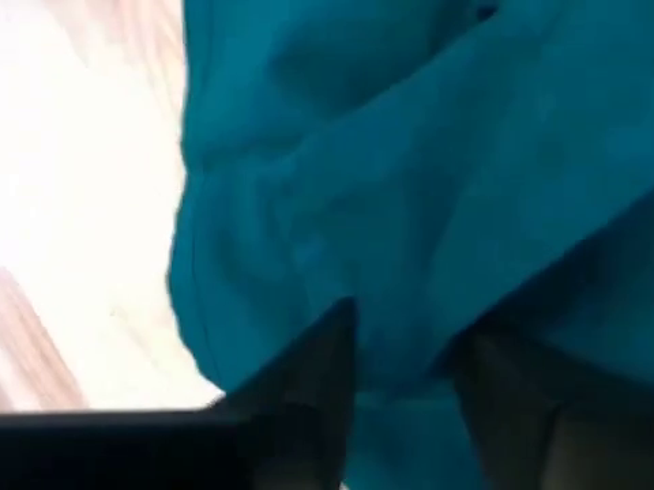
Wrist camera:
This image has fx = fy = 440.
<question>In three-dimensional space, how far apart are the spot at pixel column 438, row 316 and the cloth at column 408, row 245? In cm, please.</question>
<answer>1.8 cm</answer>
<question>Report the depth value at the cloth at column 408, row 245. In cm, please.</question>
<answer>10.5 cm</answer>
<question>Distance of the spot at pixel column 205, row 251 from the lens? In cm, please.</question>
<answer>13.8 cm</answer>
<question>Could you estimate how far the spot at pixel column 194, row 225 is from the camera? In cm, please.</question>
<answer>14.0 cm</answer>
<question>Does the camera see the spot at pixel column 527, row 173 from a shorter distance than the spot at pixel column 63, row 271?</question>
<answer>yes</answer>
